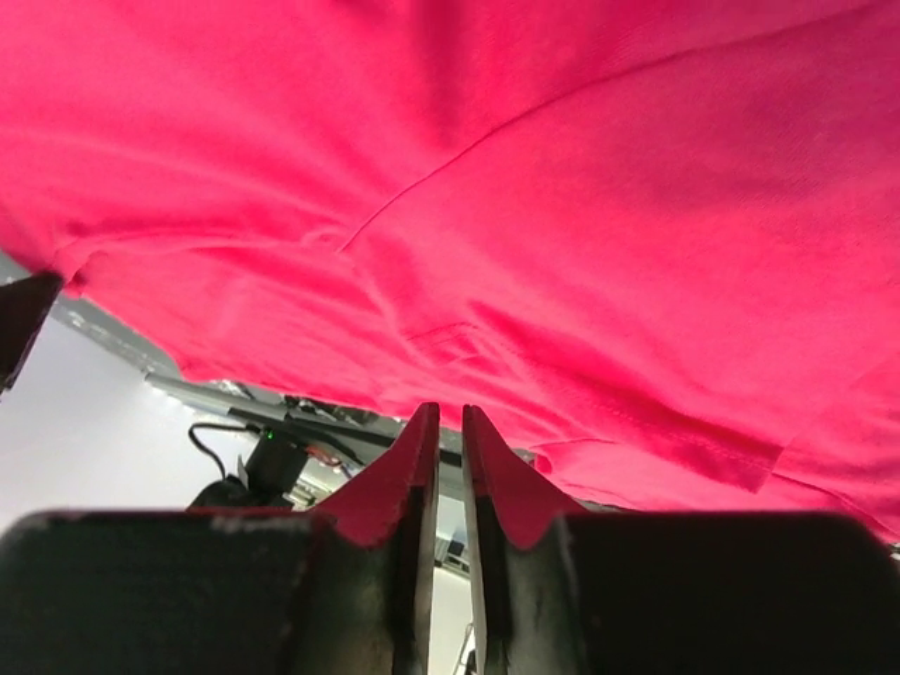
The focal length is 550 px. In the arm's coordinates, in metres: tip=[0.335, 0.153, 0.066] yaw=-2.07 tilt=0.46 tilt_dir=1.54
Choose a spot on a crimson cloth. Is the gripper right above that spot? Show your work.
Crimson cloth: pixel (605, 224)
Going straight down, the gripper lands at: (516, 271)
Gap right in the picture ≈ 0.022 m
Gap up in the picture ≈ 0.036 m
Picture right, in the arm's axes = (cos(yaw), sin(yaw)) = (cos(-2.07), sin(-2.07)) = (-0.479, -0.878)
Picture up, in the arm's axes = (-sin(yaw), cos(yaw)) = (0.878, -0.479)
Move = gap right · picture right + gap up · picture up = 0.022 · (-0.479, -0.878) + 0.036 · (0.878, -0.479) = (0.021, -0.037) m
Goal = tip + move = (0.335, 0.153) + (0.021, -0.037) = (0.356, 0.116) m
Distance to move = √(0.021² + (-0.037)²) = 0.043 m
Lined up (within 0.02 m)? 0.043 ≥ 0.02, so no
